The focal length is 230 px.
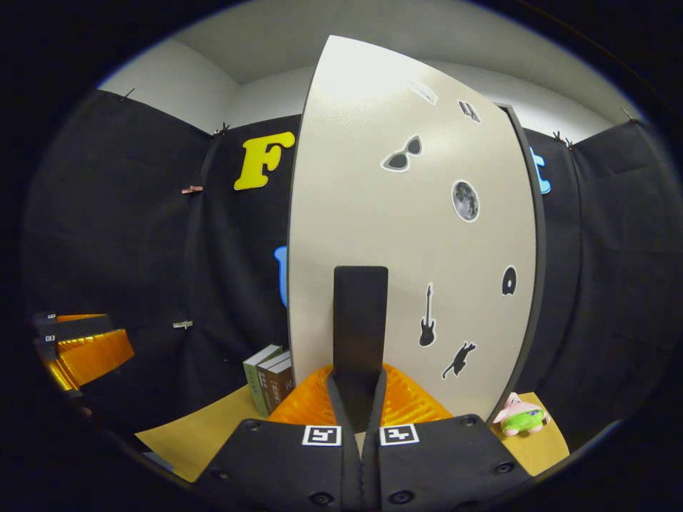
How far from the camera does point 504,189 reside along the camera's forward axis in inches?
8.57

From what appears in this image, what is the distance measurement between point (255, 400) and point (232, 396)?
0.613 feet

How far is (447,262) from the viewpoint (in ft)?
0.594

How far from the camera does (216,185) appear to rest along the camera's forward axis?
37.98 inches

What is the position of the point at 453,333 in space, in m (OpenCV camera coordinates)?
(0.106, 0.084, 0.187)

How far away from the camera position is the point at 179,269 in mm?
886

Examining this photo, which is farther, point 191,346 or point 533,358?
point 191,346

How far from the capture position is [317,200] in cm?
14.5

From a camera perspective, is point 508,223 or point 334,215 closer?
point 334,215

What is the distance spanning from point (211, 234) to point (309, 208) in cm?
101.1

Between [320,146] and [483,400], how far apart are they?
415mm

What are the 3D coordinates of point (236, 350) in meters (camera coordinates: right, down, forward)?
(-0.506, 0.503, 0.916)

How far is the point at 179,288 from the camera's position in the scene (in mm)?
875

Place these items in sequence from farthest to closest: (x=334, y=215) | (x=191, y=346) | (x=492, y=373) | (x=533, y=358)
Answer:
(x=191, y=346) > (x=533, y=358) > (x=492, y=373) > (x=334, y=215)

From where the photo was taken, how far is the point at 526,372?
0.635m

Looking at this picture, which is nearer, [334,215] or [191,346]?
[334,215]

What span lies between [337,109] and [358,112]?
0.061 ft

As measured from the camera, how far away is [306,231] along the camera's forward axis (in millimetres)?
142

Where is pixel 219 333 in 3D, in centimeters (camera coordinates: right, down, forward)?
(-59.1, 41.2, 92.6)

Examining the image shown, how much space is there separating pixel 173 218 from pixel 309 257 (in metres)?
1.061

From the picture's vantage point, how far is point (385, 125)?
6.41 inches

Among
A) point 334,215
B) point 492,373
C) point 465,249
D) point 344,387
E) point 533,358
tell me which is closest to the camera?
point 344,387

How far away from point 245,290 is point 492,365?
918 millimetres
